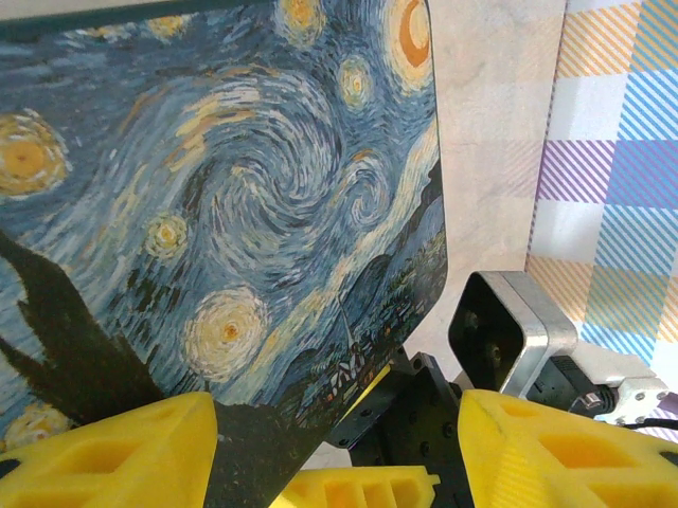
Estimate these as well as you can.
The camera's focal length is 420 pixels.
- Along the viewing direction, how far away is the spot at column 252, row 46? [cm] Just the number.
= 8.9
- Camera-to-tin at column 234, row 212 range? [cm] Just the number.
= 9.4
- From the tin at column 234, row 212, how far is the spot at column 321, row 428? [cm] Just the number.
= 8.0
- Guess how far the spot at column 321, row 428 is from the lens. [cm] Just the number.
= 13.5
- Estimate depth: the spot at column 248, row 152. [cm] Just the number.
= 9.4
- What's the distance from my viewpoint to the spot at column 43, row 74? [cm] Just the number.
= 6.2
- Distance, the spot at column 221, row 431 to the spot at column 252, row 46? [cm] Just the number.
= 9.0
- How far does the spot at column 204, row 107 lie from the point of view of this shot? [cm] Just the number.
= 8.3
